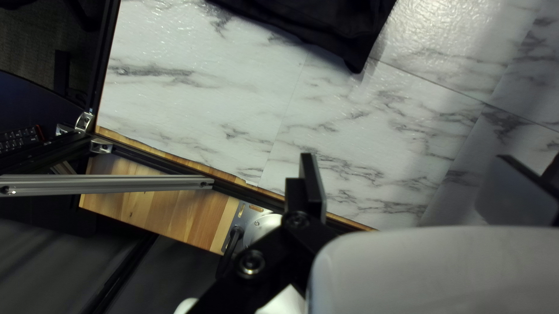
So how far away from us is the point at [88, 204] in this picture? Use a full sentence.
The estimated depth of the point at [88, 204] from the camera is 23.7 inches.

Please give distance of the keyboard at [20, 136] from the metal strut at [117, 184]. Use a full sentence.
The direct distance between the keyboard at [20, 136] and the metal strut at [117, 184] works out to 20.1 inches.

Find the depth of the metal strut at [117, 184]. Use a full sentence.
The camera sees the metal strut at [117, 184] at a depth of 17.1 inches.

need distance the point at [484, 239] to the point at [253, 292]
Use a full sentence.
The point at [253, 292] lies at a distance from the point at [484, 239] of about 2.5 inches.

What's the camera's distance to the point at [369, 164]? Use a full sentence.
The camera sees the point at [369, 164] at a depth of 21.6 inches.

